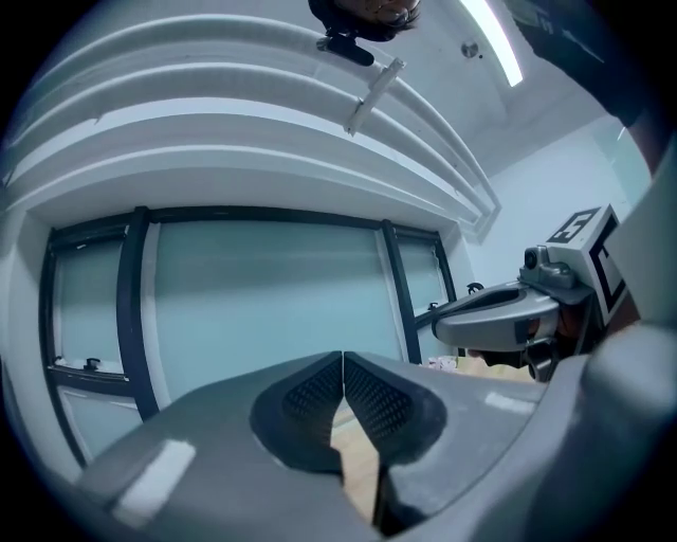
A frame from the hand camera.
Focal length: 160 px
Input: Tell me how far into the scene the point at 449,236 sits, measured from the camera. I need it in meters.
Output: 1.551 meters
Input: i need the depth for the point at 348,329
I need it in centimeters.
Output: 97.9 centimeters
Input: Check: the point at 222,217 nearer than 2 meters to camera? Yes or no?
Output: Yes
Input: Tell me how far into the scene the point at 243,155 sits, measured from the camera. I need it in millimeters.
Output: 568 millimeters
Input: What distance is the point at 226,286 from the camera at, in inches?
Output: 28.7 inches
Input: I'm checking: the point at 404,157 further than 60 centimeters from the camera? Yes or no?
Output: Yes
